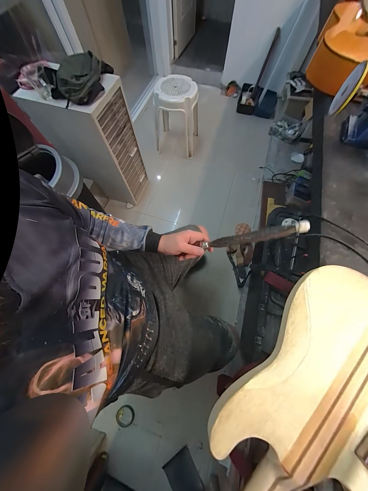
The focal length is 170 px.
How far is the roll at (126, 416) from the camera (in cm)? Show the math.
Endpoints: (125, 404), (125, 427)
True size ≈ 12.7 cm
Size in the image = 427 − 404 = 23 px
Distance = focal length × true size / size in the image = 170 × 12.7 / 23 = 93.9 cm
